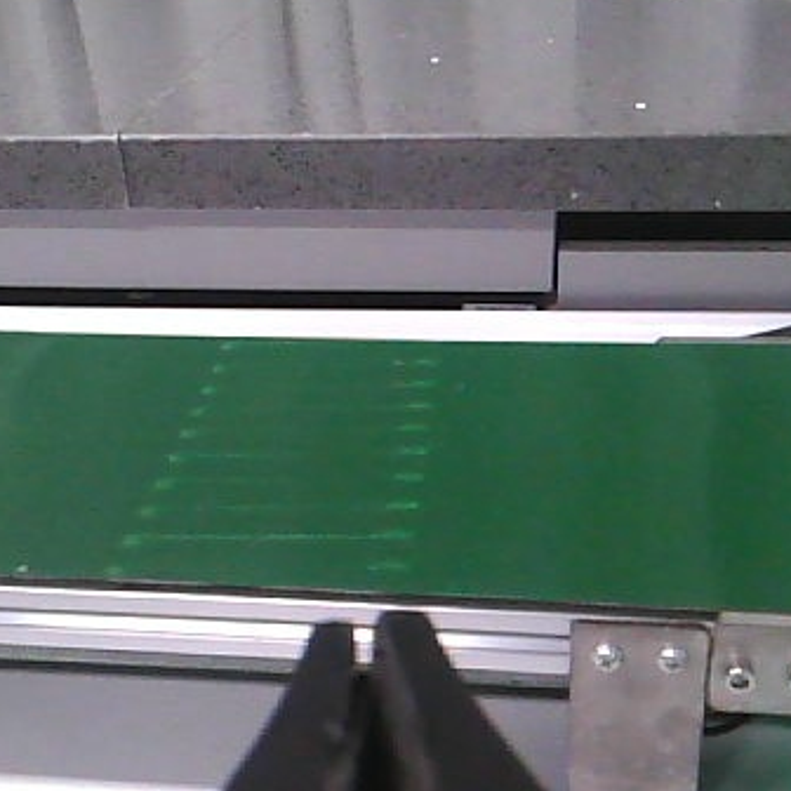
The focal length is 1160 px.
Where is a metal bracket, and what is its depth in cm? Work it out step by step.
Location: (636, 669)
Opposite edges: (570, 725), (702, 725)
Apparent size = 702 - 570 = 132 px
Actual size ≈ 3.3 cm
Depth = focal length * actual size / apparent size = 1160 * 3.3 / 132 = 29.0 cm
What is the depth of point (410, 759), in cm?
8.6
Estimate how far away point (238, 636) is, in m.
0.310
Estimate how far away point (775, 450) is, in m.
0.353
